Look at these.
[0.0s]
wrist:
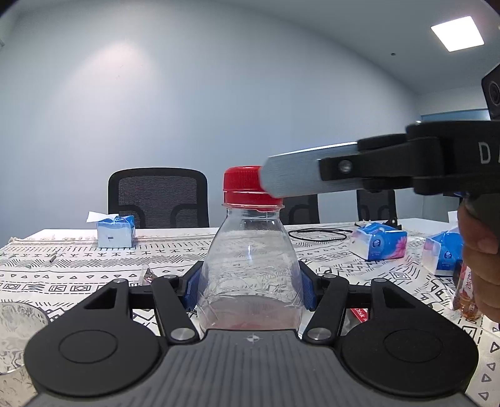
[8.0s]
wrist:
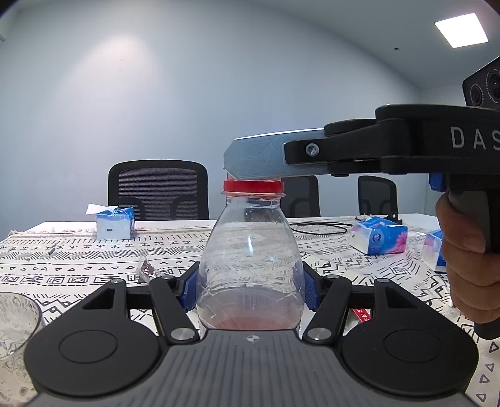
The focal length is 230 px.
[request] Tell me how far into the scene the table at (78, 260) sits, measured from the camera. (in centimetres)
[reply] 38.2 cm.
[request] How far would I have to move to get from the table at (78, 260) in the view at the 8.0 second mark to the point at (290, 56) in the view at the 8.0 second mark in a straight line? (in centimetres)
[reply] 223.8 cm.
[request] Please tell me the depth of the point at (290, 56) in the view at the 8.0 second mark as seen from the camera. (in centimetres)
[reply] 180.2 cm.
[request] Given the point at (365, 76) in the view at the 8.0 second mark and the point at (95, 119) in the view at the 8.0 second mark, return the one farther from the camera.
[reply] The point at (365, 76) in the view at the 8.0 second mark.
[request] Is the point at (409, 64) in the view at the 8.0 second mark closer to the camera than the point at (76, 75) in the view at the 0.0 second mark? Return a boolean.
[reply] False
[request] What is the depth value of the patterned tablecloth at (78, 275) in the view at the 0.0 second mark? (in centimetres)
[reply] 34.8 cm.
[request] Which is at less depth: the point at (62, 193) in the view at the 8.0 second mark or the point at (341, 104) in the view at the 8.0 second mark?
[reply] The point at (62, 193) in the view at the 8.0 second mark.
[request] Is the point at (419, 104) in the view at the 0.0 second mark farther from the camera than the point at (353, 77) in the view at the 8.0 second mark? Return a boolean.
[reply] True
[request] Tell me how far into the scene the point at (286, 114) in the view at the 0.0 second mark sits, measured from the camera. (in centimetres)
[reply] 186.9 cm.
